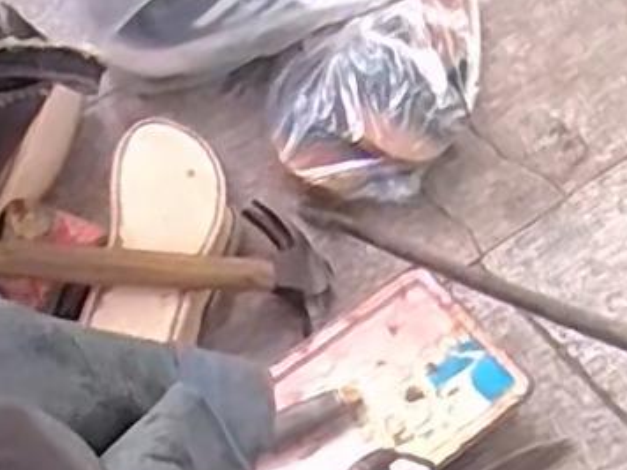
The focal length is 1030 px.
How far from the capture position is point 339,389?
0.663 m

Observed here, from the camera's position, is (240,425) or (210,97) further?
(210,97)

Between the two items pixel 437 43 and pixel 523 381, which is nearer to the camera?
pixel 523 381

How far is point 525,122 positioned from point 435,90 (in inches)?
4.10

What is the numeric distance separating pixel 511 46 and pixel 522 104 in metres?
0.057

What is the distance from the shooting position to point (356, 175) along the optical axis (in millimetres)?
753

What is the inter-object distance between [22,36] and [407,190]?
1.062ft

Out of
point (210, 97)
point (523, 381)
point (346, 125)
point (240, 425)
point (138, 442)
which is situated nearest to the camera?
point (138, 442)

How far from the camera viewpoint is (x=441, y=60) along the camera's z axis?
793 mm

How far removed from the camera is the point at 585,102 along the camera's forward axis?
85.1 cm

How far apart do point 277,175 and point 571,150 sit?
0.234m

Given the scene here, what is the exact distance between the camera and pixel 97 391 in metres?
0.317

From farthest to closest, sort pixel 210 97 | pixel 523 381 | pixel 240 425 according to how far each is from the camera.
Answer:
pixel 210 97, pixel 523 381, pixel 240 425

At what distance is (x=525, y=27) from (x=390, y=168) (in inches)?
8.52

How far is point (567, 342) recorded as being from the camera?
29.12 inches

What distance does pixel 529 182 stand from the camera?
31.87 inches

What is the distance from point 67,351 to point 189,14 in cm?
50.0

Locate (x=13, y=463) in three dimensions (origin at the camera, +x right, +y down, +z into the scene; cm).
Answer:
(-6.9, 5.3, 23.2)

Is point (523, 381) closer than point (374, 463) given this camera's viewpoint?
No

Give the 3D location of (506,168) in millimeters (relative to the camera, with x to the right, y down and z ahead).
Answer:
(148, -52, 814)

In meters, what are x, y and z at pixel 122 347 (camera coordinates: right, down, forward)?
(-0.062, 0.037, 0.333)

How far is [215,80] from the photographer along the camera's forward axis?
2.691ft

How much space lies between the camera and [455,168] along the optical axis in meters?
0.815
